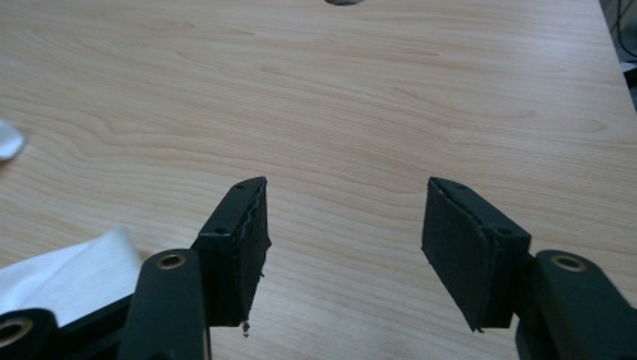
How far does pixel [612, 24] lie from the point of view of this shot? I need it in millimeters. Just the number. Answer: 322
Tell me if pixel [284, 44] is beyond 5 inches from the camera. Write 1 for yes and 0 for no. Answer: 1
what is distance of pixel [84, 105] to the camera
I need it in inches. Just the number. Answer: 10.5
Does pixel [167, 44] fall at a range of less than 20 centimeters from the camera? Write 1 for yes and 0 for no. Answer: 0
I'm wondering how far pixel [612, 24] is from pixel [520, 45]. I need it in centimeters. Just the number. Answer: 13.1
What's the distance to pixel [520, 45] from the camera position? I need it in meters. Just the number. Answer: 0.278
